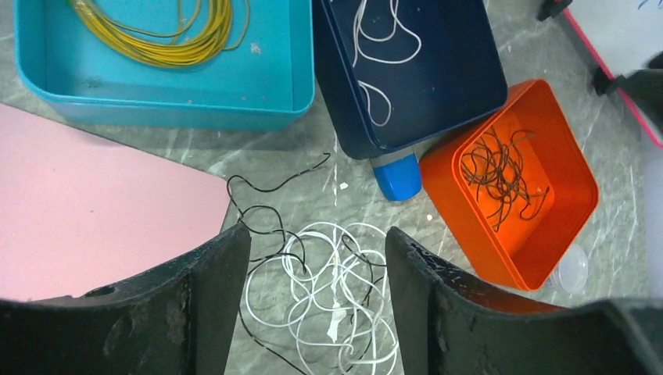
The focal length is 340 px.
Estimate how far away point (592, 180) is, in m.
0.416
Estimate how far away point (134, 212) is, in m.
0.256
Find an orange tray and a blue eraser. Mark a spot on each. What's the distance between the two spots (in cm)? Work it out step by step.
Orange tray: at (530, 259), depth ≈ 40.6 cm
Blue eraser: at (399, 173), depth ≈ 33.7 cm
Gap across the image ≈ 20.1 cm
Depth gap = 40.6 − 33.7 = 6.9 cm
Distance = √(gap across the image² + depth gap²) = √(20.1² + 6.9²) = 21.3 cm
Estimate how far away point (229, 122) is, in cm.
26.5
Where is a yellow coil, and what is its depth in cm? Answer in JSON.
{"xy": [164, 55], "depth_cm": 26.0}
